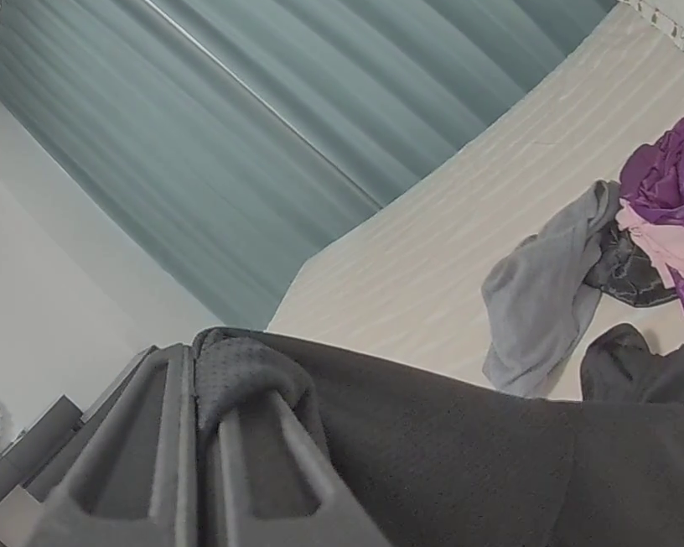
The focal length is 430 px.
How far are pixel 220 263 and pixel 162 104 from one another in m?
1.089

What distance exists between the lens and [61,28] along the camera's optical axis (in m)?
1.819

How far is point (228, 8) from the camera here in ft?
5.123

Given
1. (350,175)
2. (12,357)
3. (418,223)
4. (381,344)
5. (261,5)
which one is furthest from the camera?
(12,357)

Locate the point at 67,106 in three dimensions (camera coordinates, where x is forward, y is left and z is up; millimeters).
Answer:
(2229, 1716, 992)

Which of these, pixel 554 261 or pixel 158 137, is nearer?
pixel 554 261

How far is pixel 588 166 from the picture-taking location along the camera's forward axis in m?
0.800

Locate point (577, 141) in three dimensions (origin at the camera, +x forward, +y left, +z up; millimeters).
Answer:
(874, -500, 233)

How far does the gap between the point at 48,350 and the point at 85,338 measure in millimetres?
270

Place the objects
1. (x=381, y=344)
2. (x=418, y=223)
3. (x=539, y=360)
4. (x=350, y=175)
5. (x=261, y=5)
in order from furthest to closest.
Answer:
1. (x=350, y=175)
2. (x=261, y=5)
3. (x=418, y=223)
4. (x=381, y=344)
5. (x=539, y=360)

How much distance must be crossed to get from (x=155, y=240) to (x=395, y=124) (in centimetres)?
185.6

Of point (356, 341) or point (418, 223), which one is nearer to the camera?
point (356, 341)

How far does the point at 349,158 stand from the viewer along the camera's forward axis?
6.367ft

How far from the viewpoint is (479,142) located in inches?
52.74

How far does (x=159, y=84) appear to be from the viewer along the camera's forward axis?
6.309 ft

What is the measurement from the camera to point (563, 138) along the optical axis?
93.2 centimetres

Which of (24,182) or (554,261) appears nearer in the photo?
(554,261)

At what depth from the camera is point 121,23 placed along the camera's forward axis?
5.634 feet

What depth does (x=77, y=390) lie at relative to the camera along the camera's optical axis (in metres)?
2.611

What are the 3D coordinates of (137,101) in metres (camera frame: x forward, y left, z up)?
(2.039, 1.081, 0.898)

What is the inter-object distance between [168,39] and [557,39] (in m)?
1.660

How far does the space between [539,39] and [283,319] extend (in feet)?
4.393

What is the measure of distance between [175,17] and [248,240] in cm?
131.1
